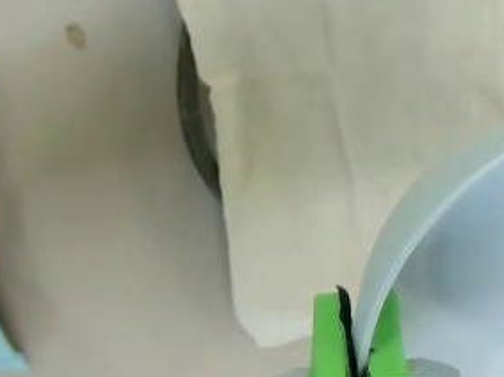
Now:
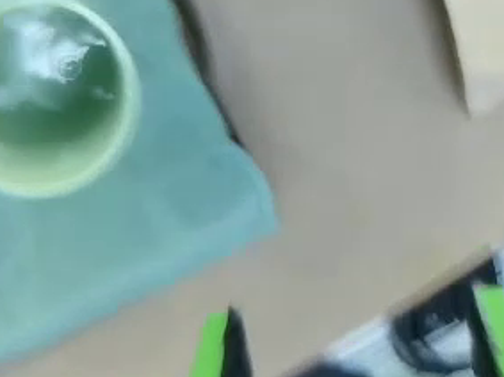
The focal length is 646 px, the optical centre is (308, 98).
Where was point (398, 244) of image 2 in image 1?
out of view
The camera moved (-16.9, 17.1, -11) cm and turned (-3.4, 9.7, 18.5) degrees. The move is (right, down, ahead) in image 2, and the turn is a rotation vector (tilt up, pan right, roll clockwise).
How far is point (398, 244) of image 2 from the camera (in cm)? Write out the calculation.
Same point in image 1: out of view, so can't triangulate
Depth ≈ 55.6 cm
